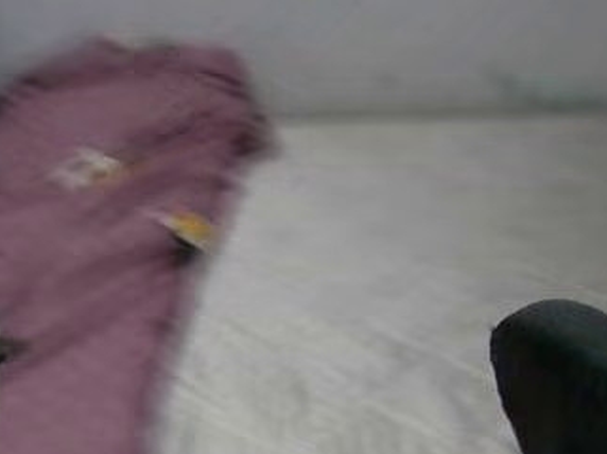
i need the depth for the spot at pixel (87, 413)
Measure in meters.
0.598 meters
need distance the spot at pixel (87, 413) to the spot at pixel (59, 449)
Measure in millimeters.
46 millimeters
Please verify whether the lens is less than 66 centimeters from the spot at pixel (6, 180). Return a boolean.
false
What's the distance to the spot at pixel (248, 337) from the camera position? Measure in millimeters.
738 millimeters
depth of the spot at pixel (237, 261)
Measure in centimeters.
87.6 centimeters
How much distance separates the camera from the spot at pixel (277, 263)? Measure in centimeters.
87.0 centimeters
